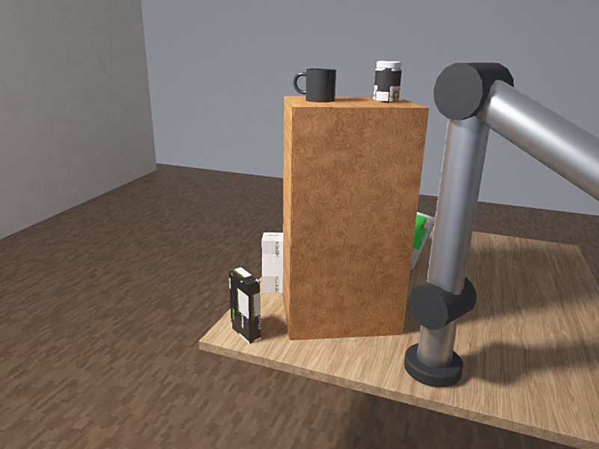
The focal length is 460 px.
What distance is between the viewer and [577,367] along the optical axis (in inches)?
46.62

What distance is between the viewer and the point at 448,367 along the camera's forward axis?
1.120 metres

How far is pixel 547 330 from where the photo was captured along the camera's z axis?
1.337 meters

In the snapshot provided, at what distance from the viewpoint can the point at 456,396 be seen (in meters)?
1.074

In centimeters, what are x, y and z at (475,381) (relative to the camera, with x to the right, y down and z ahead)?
(42.6, 38.0, 112.6)

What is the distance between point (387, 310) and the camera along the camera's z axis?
1.267m

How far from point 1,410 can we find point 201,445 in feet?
3.368

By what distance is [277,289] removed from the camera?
1504 mm

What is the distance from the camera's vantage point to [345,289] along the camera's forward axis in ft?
4.030

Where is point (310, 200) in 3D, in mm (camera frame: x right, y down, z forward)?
(26, -57, 1128)

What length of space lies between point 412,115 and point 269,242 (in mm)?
595

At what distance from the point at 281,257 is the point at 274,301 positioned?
0.140 metres

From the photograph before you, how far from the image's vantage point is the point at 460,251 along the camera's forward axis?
3.296ft

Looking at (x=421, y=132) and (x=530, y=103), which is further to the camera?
(x=421, y=132)

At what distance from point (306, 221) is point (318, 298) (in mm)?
220

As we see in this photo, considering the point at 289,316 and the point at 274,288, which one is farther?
the point at 274,288

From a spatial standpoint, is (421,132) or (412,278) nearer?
(421,132)
